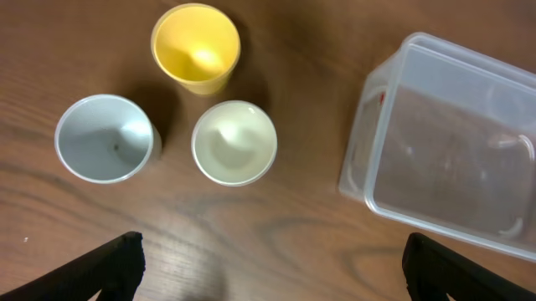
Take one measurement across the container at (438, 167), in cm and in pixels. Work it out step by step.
True size ≈ 18.9 cm
Opposite edges: (432, 231), (484, 55)
Apparent size = √((484 − 432)² + (231 − 55)²) = 184 px
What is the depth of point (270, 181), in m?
0.338
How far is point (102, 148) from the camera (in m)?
0.294
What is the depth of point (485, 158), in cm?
38.6
